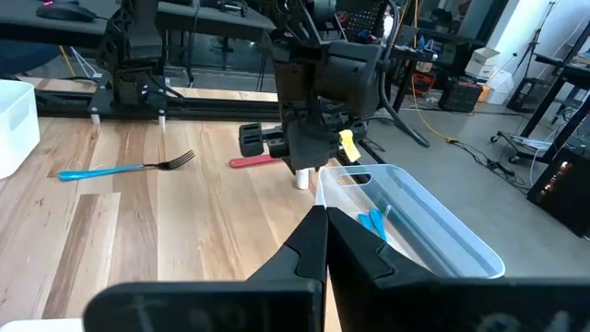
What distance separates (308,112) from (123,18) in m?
0.35

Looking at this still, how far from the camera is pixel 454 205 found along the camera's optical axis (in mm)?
2222

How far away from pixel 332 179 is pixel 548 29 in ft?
19.83

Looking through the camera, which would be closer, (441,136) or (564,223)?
(564,223)

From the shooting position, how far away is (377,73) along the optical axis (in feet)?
1.02

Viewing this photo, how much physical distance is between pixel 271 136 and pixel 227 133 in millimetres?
190

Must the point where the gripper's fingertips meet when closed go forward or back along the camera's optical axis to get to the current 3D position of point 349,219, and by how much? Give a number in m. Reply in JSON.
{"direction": "back", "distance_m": 0.017}

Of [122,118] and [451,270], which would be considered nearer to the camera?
[451,270]

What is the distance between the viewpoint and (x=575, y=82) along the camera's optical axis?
2771mm

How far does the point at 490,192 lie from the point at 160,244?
9.180 ft

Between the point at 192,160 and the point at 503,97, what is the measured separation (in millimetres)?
5953

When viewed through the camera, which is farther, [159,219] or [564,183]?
[564,183]

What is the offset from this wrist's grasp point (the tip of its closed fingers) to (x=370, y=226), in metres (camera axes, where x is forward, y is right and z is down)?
(0.311, 0.088, 0.067)

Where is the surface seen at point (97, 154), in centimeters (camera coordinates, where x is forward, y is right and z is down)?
(44.7, -30.7, -1.7)

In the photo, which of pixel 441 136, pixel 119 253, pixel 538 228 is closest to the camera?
pixel 119 253

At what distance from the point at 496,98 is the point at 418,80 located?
5.548 ft

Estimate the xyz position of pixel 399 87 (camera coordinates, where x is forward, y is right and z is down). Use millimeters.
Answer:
(3441, 1147, -909)

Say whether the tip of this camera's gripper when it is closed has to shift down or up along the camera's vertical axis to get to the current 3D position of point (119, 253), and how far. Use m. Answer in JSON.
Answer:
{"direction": "down", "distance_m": 0.075}

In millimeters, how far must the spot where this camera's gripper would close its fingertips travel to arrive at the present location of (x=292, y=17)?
267

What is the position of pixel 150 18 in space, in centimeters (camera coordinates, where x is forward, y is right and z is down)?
(47.2, -23.9, -23.4)

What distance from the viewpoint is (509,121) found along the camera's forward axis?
4.55 m

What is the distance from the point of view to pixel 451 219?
0.36 meters

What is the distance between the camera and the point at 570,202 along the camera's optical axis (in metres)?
2.27

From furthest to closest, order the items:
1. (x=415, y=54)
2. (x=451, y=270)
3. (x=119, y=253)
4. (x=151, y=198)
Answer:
(x=415, y=54), (x=151, y=198), (x=451, y=270), (x=119, y=253)

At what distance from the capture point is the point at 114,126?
52.4 cm

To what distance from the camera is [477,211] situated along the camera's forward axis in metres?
2.21

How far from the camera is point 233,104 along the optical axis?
0.67 m
